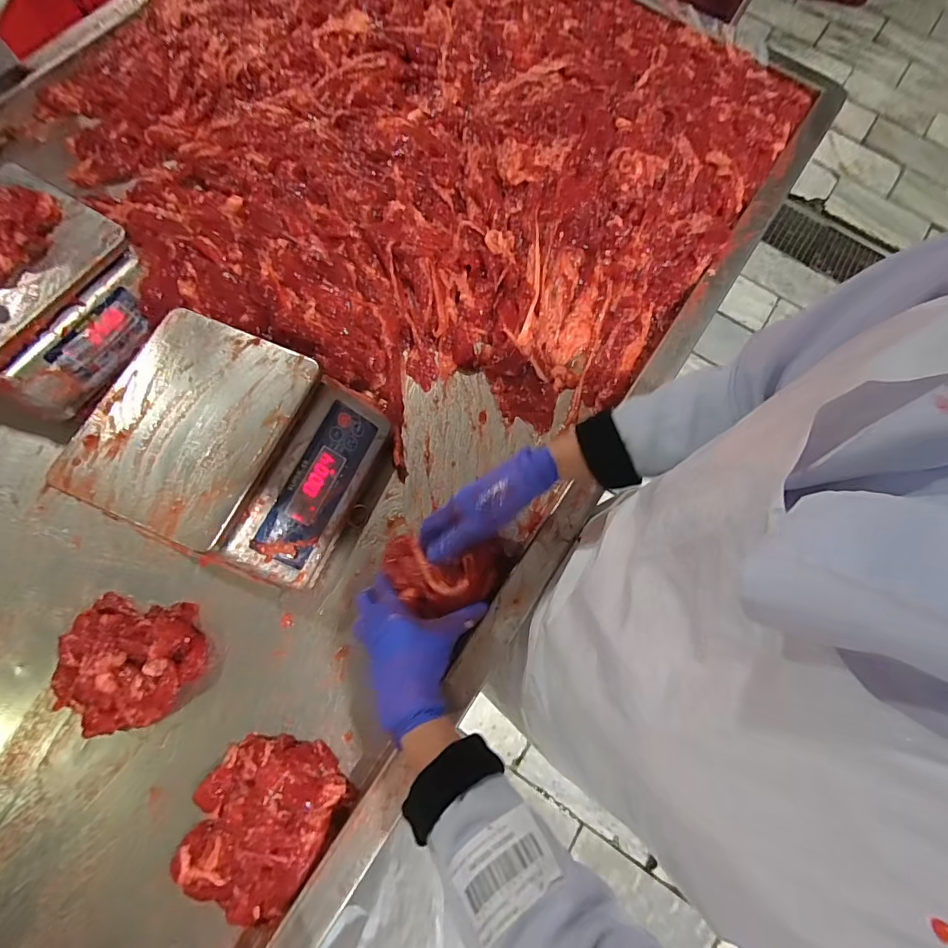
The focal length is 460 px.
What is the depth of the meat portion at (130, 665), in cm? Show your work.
Endpoints: (56, 664), (209, 664)
Real size ~ 16.0 cm
Size in the image = 209 - 56 = 153 px
Depth = focal length * real size / size in the image = 460 * 16.0 / 153 = 48.1 cm
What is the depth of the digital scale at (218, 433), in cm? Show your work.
Endpoints: (110, 387), (355, 505)
Real size ~ 30.6 cm
Size in the image = sqrt((355 - 110)**2 + (505 - 387)**2) = 272 px
Depth = focal length * real size / size in the image = 460 * 30.6 / 272 = 51.8 cm
